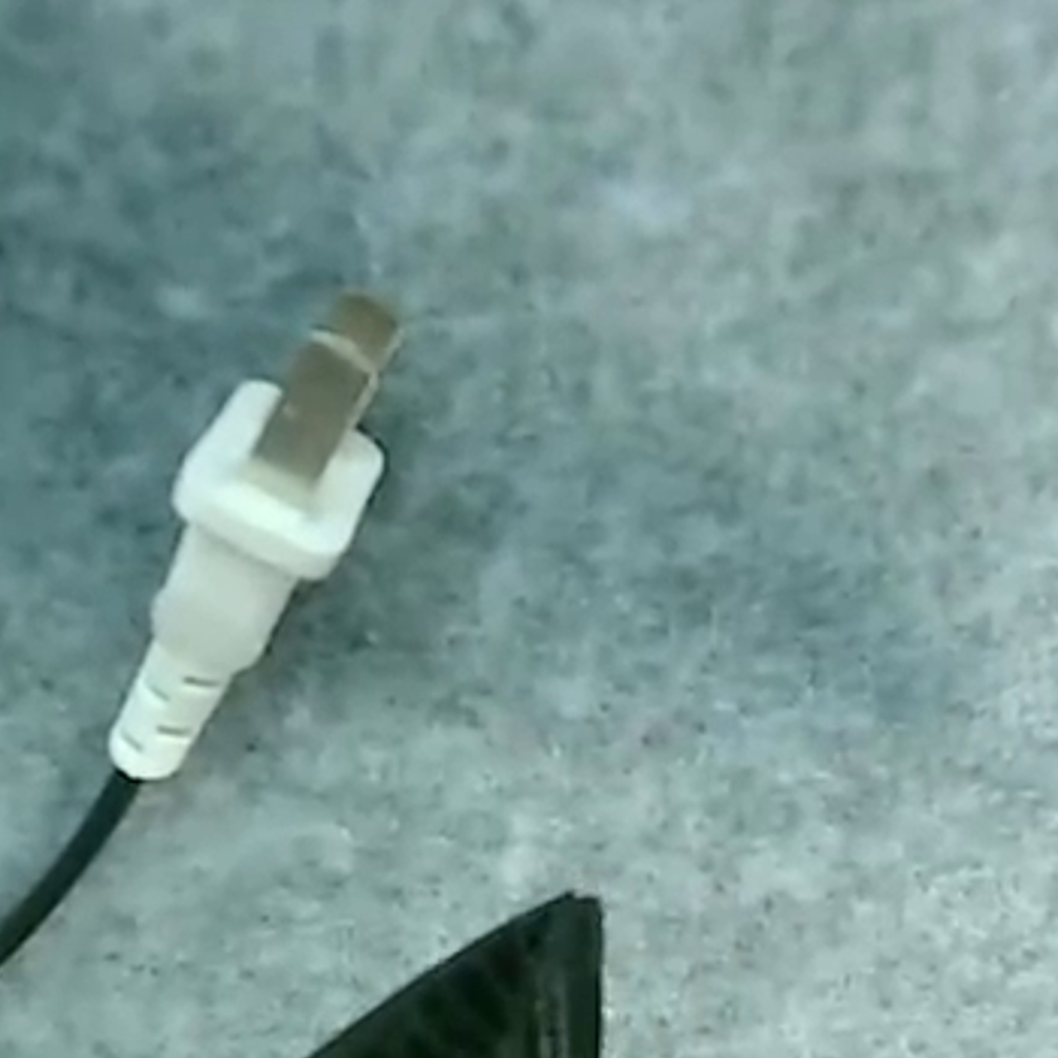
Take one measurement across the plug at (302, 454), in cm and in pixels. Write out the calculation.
Real size: about 4.2 cm
Edge pixels: (133, 681), (397, 328)
Size in the image = sqrt((397 - 133)^2 + (681 - 328)^2) = 441 px
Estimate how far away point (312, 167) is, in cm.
12.0
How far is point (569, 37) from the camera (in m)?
0.115
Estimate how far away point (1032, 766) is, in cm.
14.3
